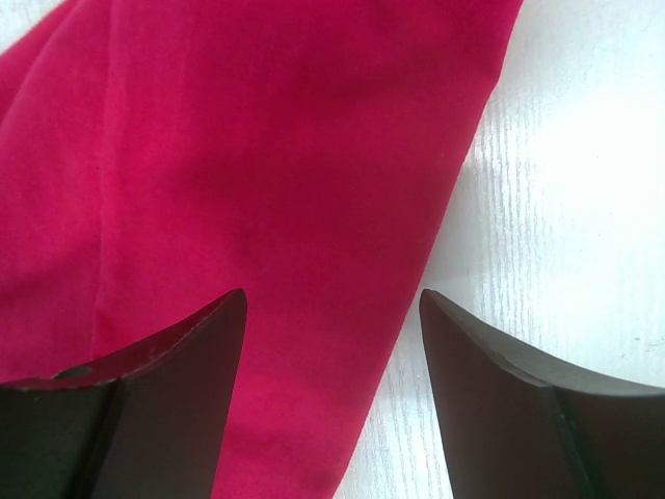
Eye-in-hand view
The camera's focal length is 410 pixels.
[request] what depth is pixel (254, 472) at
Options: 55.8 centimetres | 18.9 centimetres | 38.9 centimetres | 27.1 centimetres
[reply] 18.9 centimetres
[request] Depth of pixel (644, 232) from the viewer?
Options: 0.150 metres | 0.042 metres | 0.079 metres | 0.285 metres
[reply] 0.150 metres
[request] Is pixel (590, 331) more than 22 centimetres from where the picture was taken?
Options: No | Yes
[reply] No
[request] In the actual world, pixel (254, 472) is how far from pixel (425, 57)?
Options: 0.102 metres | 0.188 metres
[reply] 0.188 metres
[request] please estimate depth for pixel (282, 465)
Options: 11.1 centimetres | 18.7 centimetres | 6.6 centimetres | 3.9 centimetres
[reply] 18.7 centimetres
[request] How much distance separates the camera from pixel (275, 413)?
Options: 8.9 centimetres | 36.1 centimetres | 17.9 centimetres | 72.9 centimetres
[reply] 17.9 centimetres
